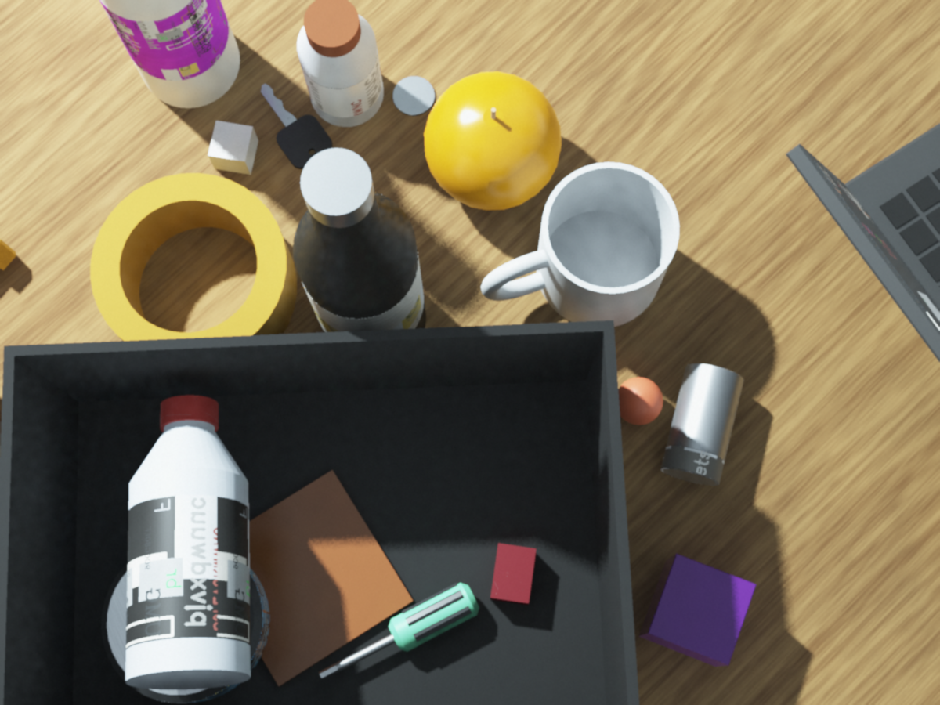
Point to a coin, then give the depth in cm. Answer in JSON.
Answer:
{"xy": [413, 95], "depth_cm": 86.1}

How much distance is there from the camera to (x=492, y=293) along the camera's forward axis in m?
0.79

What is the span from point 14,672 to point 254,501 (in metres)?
0.17

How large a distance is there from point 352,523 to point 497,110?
241 millimetres

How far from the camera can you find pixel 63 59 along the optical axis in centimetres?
87.0

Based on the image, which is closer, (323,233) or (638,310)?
(323,233)

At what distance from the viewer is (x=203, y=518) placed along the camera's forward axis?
0.71 meters

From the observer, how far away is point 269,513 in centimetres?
79.9

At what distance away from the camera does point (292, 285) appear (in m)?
0.82

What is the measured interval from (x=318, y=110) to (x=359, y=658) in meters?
0.32

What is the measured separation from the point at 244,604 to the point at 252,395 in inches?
5.85

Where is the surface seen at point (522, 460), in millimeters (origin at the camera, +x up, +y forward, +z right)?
(-61, 810, 29)

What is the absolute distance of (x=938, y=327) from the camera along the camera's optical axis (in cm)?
65.0

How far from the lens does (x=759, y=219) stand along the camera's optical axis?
84.4cm

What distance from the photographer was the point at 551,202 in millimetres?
768

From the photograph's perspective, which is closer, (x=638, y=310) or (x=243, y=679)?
(x=243, y=679)

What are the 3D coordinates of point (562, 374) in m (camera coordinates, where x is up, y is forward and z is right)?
(-0.012, 0.802, 0.051)

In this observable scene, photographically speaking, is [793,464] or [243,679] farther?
[793,464]
